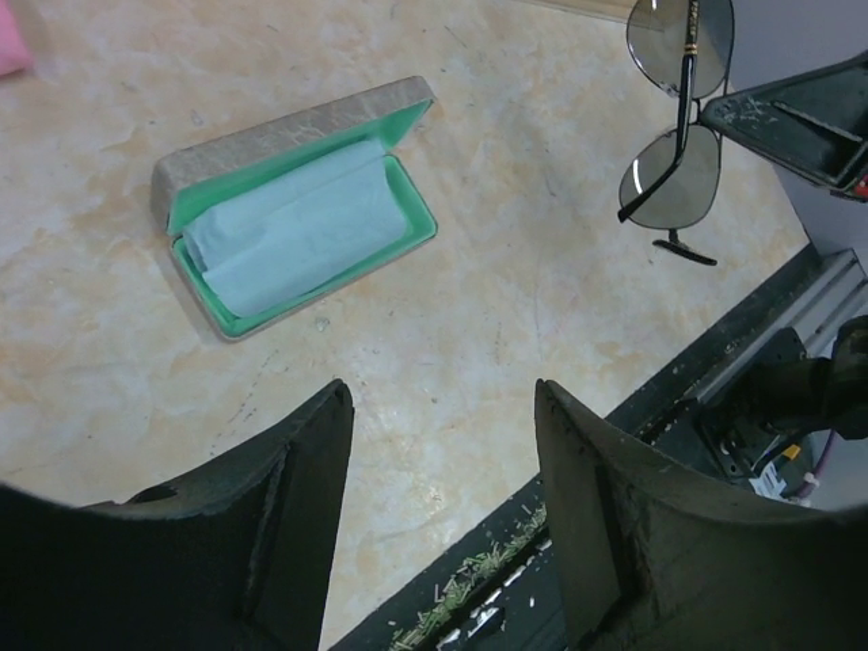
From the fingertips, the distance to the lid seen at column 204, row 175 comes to sixteen centimetres.
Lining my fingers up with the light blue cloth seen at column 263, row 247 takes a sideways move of eleven centimetres to the left.
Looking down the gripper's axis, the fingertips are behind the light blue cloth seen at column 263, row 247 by sixteen centimetres.
